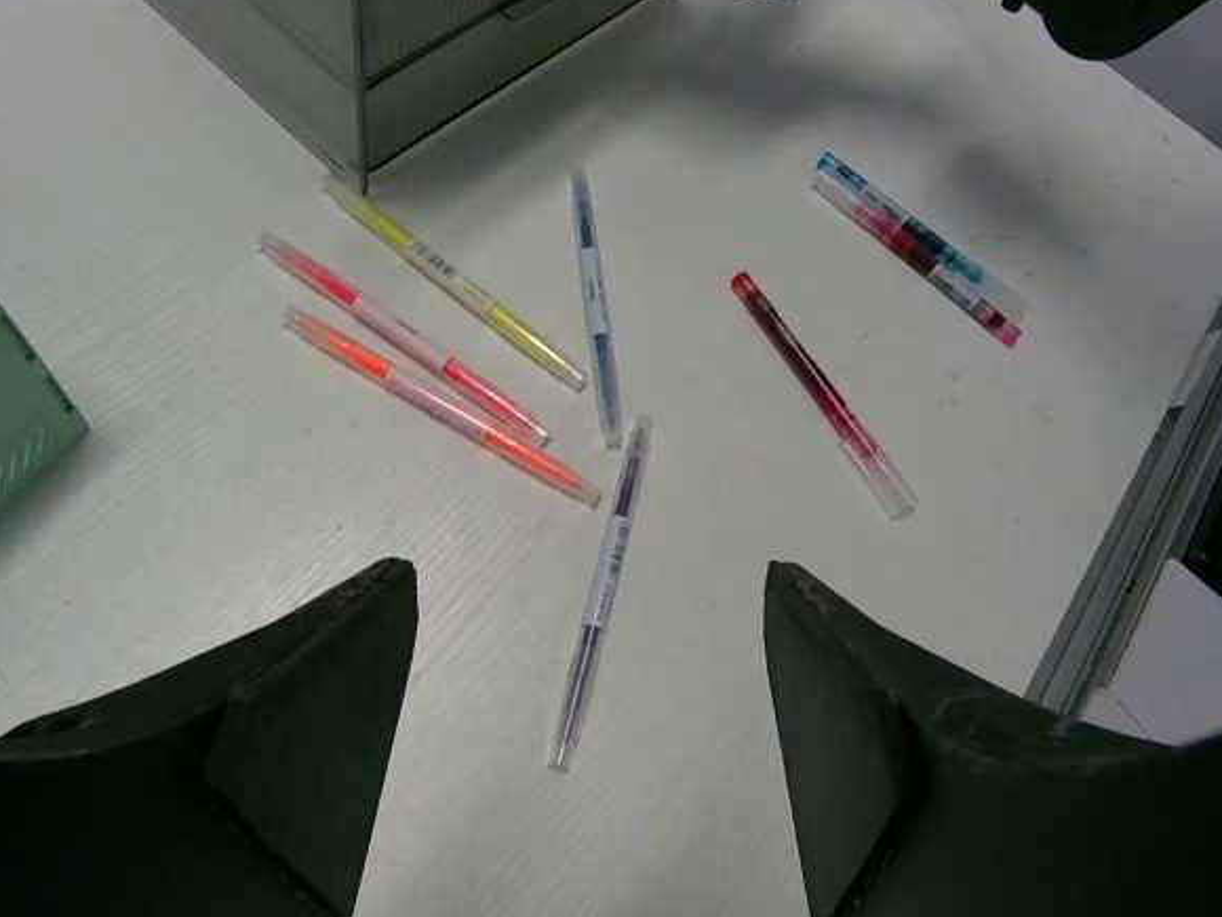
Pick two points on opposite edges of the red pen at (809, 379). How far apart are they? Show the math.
Actual span ≈ 14.4 cm
Edges: (733, 276), (907, 512)
Apparent span = √((907 - 733)² + (512 - 276)²) = 293 px
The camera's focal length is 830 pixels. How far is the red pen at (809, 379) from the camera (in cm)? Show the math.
Depth = focal length · actual span / apparent span = 830 · 14.4 / 293 = 40.8 cm
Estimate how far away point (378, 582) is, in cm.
12.9
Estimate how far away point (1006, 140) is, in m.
0.520
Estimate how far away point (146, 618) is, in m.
0.294
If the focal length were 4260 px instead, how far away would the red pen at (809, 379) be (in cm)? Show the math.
Depth = focal length · actual span / apparent span = 4260 · 14.4 / 293 = 209.4 cm
